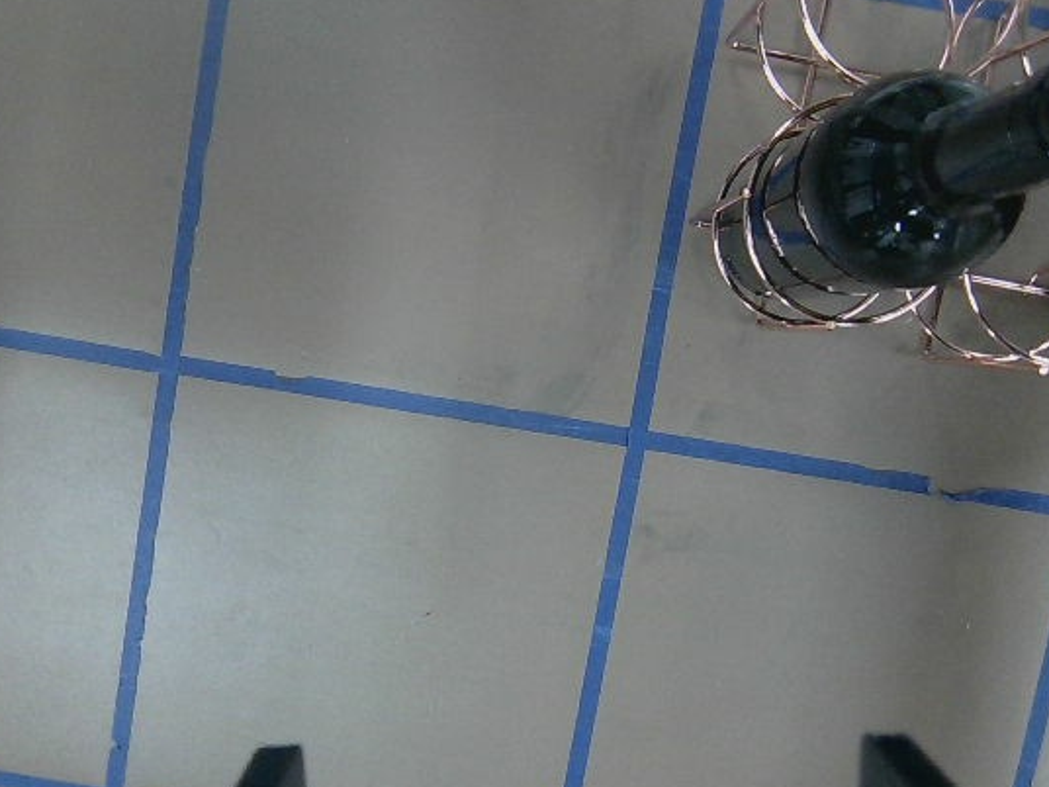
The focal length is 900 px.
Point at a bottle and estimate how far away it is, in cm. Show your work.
Location: (899, 190)
Opposite edges: (930, 72), (958, 275)
Apparent span = √((958 - 930)² + (275 - 72)²) = 205 px
Real span ≈ 6.6 cm
Depth = focal length × real span / apparent span = 900 × 6.6 / 205 = 29.0 cm
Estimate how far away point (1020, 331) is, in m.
0.46
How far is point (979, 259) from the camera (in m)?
0.30
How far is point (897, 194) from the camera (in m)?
0.28
